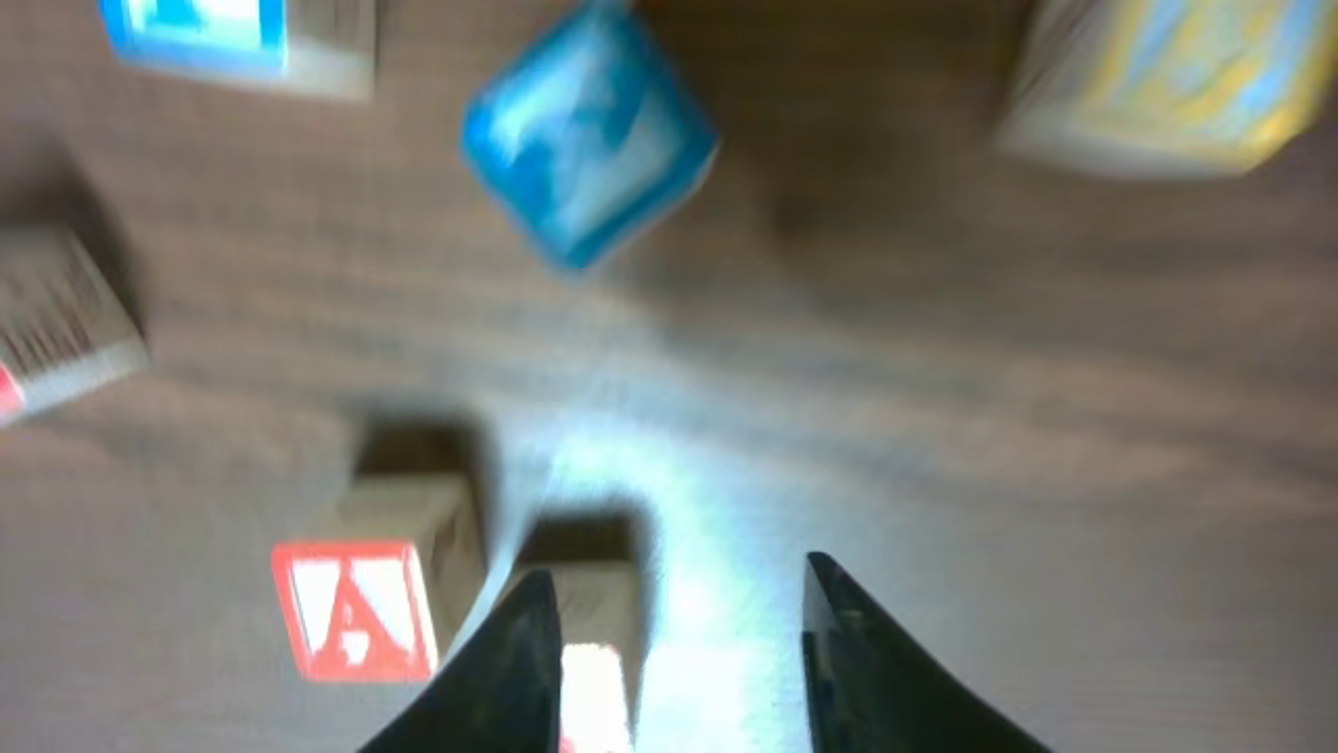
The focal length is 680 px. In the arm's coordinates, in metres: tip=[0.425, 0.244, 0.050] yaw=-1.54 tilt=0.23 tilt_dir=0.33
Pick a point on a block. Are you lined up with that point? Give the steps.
Block: pixel (379, 578)
Spot straight below the gripper: (681, 479)
Error right in the image ≈ -0.055 m
Error up in the image ≈ -0.010 m
Image right, in the arm's axes = (cos(yaw), sin(yaw)) = (cos(-1.54), sin(-1.54)) = (0.031, -1.000)
Image up, in the arm's axes = (-sin(yaw), cos(yaw)) = (1.000, 0.031)
Move = error right × image right + error up × image up = -0.055 × (0.031, -1.000) + (-0.010) × (1.000, 0.031) = (-0.012, 0.055) m
New position = tip + move = (0.425, 0.244) + (-0.012, 0.055) = (0.413, 0.299) m
Distance to move = √((-0.012)² + 0.055²) = 0.056 m
Lined up (within 0.02 m)? 0.056 ≥ 0.02, so no
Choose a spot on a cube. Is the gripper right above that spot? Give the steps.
Cube: pixel (592, 139)
Spot straight below the gripper: (681, 479)
Error right in the image ≈ -0.012 m
Error up in the image ≈ 0.067 m
Image right, in the arm's axes = (cos(yaw), sin(yaw)) = (cos(-1.54), sin(-1.54)) = (0.031, -1.000)
Image up, in the arm's axes = (-sin(yaw), cos(yaw)) = (1.000, 0.031)
Move = error right × image right + error up × image up = -0.012 × (0.031, -1.000) + 0.067 × (1.000, 0.031) = (0.067, 0.014) m
New position = tip + move = (0.425, 0.244) + (0.067, 0.014) = (0.492, 0.258) m
Distance to move = √(0.067² + 0.014²) = 0.068 m
Lined up (within 0.02 m)? 0.068 ≥ 0.02, so no
